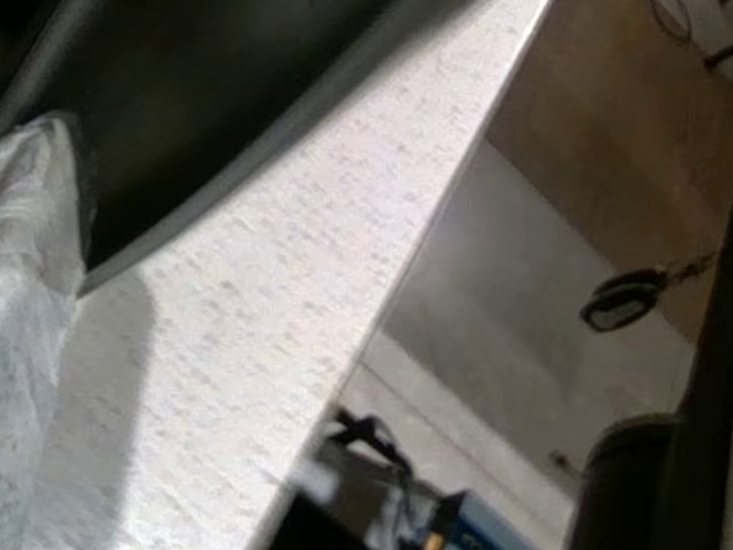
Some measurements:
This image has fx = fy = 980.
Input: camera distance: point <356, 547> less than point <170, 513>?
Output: No.
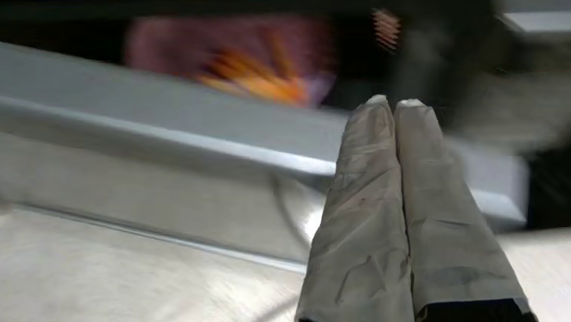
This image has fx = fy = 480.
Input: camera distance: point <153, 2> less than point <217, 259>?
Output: Yes.
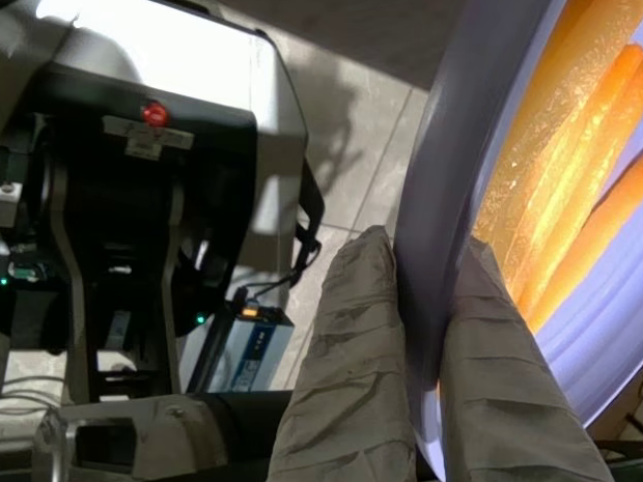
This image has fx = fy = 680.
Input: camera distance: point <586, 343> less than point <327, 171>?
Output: Yes.
